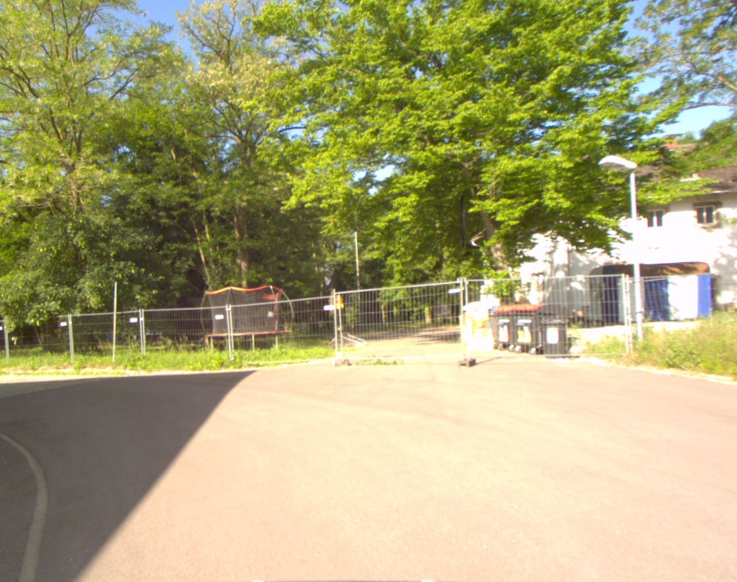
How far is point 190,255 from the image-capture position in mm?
35676

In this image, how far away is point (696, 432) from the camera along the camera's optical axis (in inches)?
283

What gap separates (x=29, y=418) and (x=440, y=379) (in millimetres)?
8849

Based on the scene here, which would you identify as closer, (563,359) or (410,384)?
(410,384)

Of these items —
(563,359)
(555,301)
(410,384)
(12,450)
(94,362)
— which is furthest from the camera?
(555,301)

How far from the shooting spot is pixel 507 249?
802 inches

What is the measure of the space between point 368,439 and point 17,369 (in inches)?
657

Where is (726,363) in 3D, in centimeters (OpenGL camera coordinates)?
(593, -131, -1022)

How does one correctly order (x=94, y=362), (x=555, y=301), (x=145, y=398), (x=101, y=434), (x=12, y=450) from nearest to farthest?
(x=12, y=450) < (x=101, y=434) < (x=145, y=398) < (x=94, y=362) < (x=555, y=301)

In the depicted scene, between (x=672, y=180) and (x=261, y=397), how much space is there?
17678 millimetres

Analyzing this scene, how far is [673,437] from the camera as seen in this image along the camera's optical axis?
6.80 m

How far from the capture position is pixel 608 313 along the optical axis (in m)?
24.4

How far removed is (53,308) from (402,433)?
15924mm

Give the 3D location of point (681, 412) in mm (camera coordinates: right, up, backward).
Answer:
(4384, -1816, -8438)

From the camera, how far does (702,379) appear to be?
1052cm

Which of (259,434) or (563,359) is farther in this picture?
(563,359)

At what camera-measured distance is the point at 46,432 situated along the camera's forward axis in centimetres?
695

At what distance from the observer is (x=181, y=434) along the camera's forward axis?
21.8ft

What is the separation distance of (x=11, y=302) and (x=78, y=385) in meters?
6.53

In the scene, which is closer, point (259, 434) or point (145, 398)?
point (259, 434)

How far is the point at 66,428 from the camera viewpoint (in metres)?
7.21

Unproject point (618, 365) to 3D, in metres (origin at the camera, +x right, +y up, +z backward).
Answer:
(5.48, -1.79, -13.05)

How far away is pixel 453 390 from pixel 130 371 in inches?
401
